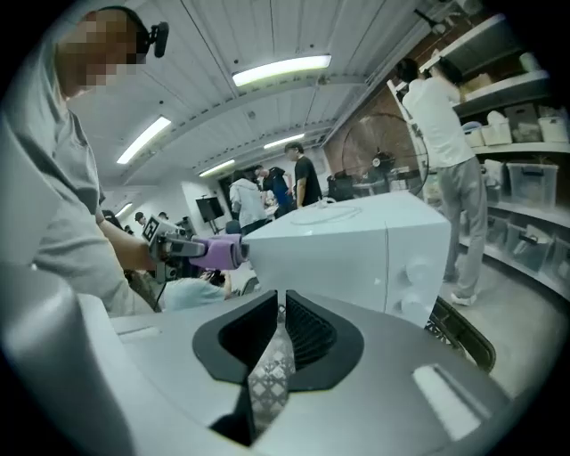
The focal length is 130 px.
Query: 0.5 m: is the spot at (176,238) farther than that from the camera?
Options: Yes | No
Result: No
Query: Less than 1 m from the camera: is that where the spot at (168,200) is?
Options: Yes | No
Result: No
Query: Quick one: the spot at (235,222) or the spot at (397,216), which is farther out from the camera?
Options: the spot at (235,222) | the spot at (397,216)
Result: the spot at (235,222)
Query: At what distance from the camera does the spot at (223,262) appear?
Options: 0.48 m | 0.12 m | 0.06 m | 0.24 m
Result: 0.24 m
Query: Guess how far the spot at (208,231) is from the lens.
Options: 3.88 m | 18.30 m | 8.42 m | 1.79 m
Result: 3.88 m
Query: How far is the spot at (223,262) from the spot at (393,123)?
Options: 1.45 m | 13.44 m | 3.05 m | 6.40 m
Result: 3.05 m
Query: From this vantage point, how far off is the spot at (393,123)?
Options: 2.67 m | 1.60 m
Result: 1.60 m
